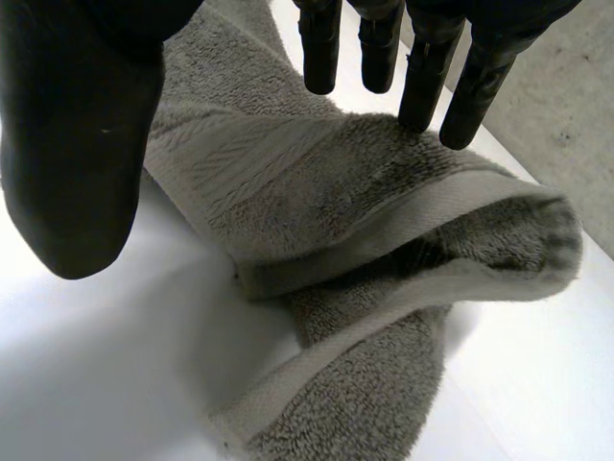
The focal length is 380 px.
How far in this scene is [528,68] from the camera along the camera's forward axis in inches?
24.39

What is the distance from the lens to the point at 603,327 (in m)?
0.366

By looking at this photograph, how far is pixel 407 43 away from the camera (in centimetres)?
73.4

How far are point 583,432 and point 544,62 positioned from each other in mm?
565

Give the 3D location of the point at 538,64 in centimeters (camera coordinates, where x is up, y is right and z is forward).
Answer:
(26.4, 38.2, 60.9)

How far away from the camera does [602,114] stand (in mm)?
571

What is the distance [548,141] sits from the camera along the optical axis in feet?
2.046

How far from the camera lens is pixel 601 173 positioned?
23.12 inches

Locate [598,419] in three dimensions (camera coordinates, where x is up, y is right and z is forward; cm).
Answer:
(-14.4, 22.1, 28.2)

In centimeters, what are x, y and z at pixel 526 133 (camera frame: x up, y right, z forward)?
(16.0, 38.1, 64.2)

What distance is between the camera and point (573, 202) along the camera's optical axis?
61.9cm

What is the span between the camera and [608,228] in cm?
59.5

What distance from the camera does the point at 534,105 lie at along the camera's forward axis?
0.625 metres
